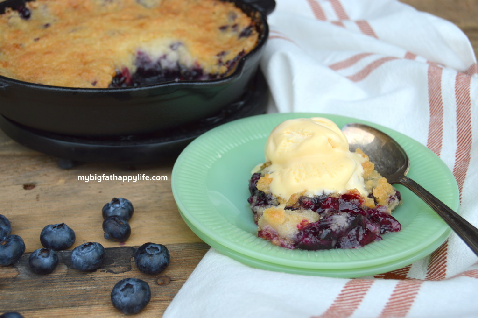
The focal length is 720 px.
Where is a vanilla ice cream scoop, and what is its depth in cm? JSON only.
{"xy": [312, 159], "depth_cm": 40.8}
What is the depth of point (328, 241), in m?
0.376
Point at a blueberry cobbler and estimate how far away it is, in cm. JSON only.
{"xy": [319, 190], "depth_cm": 39.8}
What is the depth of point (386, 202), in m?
0.408
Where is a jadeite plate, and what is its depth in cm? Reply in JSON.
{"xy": [236, 227], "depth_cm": 39.1}
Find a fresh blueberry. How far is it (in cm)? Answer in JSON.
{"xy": [130, 295], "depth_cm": 36.5}
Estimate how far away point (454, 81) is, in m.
0.493
